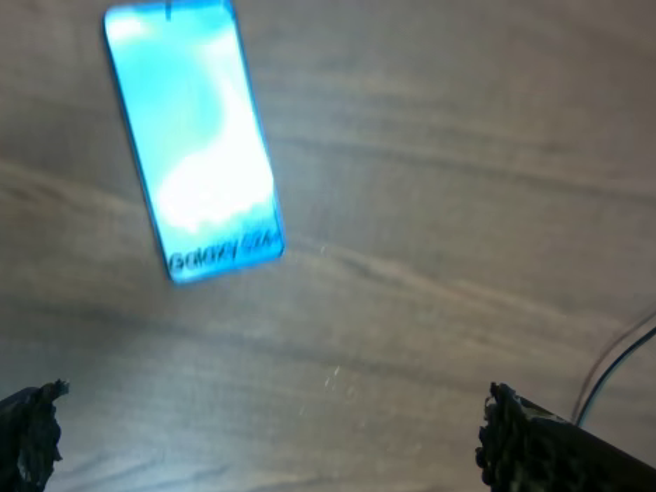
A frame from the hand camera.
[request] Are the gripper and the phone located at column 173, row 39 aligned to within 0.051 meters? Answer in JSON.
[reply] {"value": false}
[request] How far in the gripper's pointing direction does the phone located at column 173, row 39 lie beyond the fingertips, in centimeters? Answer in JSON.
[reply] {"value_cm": 21.2}
